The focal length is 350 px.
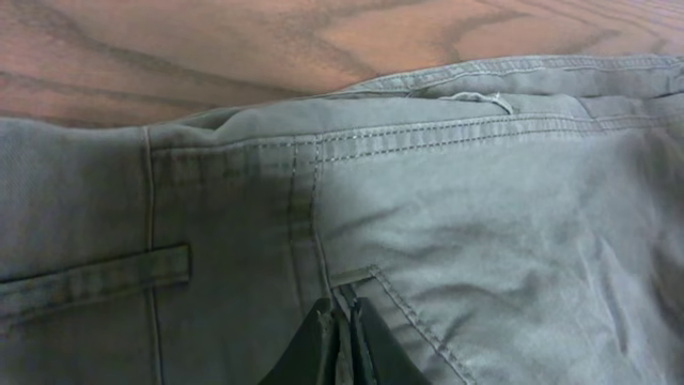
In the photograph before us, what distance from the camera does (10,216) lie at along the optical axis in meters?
0.117

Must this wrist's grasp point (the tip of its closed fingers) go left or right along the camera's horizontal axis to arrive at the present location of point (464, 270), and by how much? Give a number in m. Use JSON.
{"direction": "right", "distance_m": 0.059}

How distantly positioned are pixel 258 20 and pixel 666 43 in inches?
15.62

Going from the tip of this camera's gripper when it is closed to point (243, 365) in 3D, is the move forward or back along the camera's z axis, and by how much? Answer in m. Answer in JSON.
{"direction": "forward", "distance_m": 0.029}

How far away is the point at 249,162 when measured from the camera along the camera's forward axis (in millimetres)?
149

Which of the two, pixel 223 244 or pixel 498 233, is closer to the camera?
pixel 223 244

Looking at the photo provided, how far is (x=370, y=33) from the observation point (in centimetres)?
19.4

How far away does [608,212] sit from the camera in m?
0.225

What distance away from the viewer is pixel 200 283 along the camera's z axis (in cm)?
13.3

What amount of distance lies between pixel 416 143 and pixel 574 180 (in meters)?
0.116

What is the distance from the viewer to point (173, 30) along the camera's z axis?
0.151m

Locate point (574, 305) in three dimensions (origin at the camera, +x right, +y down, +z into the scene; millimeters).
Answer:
(124, 61, 186)

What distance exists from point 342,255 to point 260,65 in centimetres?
9.5

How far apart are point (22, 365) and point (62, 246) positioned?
1.50 inches

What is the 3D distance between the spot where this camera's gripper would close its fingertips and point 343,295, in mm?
49

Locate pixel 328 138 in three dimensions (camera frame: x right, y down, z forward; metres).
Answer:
(-0.008, -0.026, 0.163)

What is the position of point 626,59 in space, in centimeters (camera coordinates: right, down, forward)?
(23.7, -11.3, 28.9)

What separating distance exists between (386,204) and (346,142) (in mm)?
35

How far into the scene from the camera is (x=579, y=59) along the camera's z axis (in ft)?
0.861

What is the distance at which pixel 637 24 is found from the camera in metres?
0.324

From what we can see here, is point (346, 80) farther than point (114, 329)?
Yes

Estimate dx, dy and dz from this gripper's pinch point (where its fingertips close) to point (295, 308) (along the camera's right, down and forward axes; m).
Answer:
(-0.018, 0.011, 0.039)

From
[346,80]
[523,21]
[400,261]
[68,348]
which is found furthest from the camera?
[523,21]

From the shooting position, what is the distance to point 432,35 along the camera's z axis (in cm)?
21.2

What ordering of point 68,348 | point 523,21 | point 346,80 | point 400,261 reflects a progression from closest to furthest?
point 68,348
point 400,261
point 346,80
point 523,21

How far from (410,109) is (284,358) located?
0.490 ft
